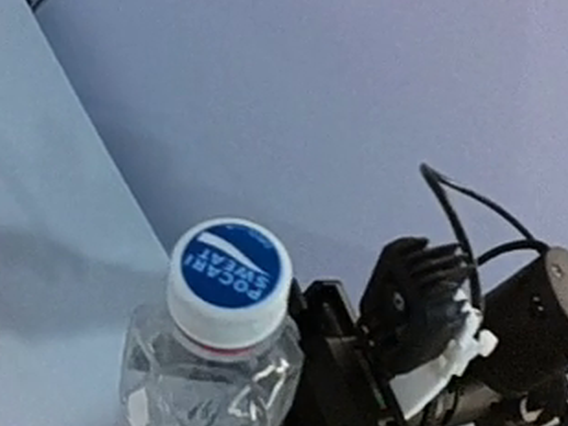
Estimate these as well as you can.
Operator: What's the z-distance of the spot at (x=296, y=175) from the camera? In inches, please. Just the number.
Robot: 32.6
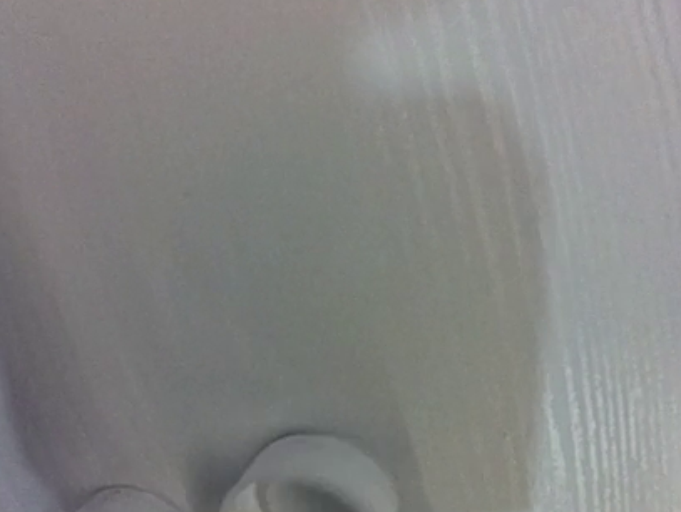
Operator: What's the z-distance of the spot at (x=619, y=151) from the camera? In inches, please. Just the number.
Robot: 3.8
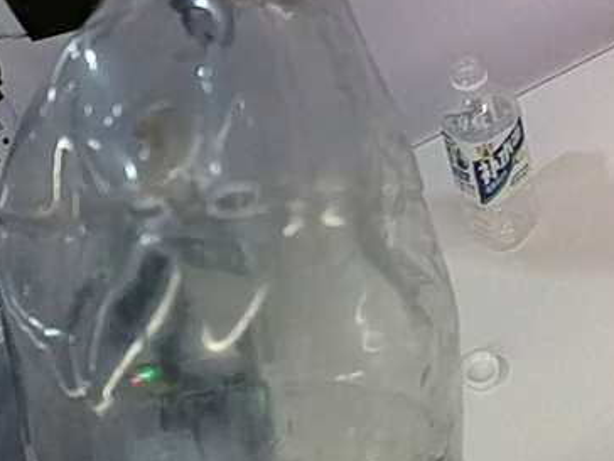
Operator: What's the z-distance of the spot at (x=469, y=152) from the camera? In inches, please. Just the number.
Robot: 18.7
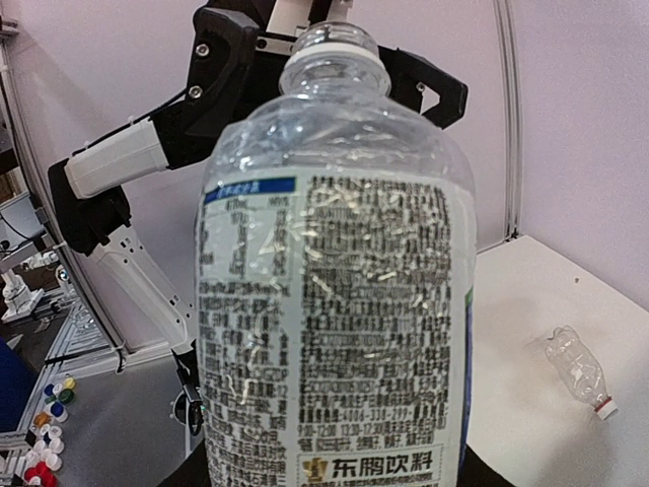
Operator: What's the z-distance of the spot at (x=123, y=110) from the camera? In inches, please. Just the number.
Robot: 20.0
